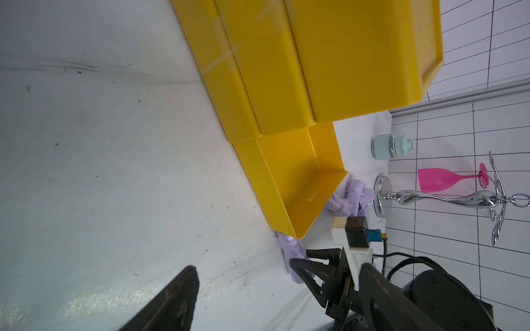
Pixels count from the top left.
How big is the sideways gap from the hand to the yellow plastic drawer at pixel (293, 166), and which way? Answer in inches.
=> I'd say 1.6 inches right.
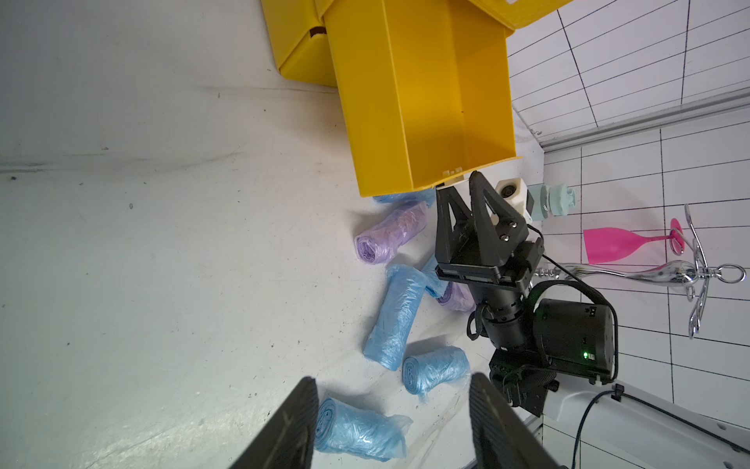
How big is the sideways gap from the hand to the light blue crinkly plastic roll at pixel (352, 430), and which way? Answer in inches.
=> I'd say 1.3 inches left.
